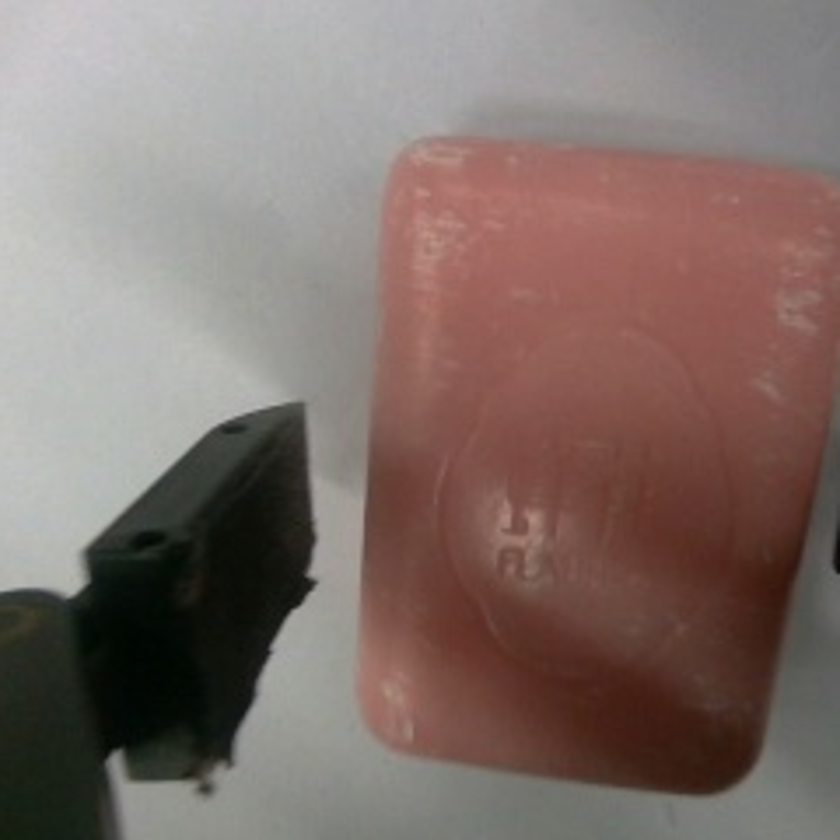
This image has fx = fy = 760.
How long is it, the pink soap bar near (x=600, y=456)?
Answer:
7 cm
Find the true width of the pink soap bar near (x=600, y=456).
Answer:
5 cm
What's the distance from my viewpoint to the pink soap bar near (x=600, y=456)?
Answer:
9 cm
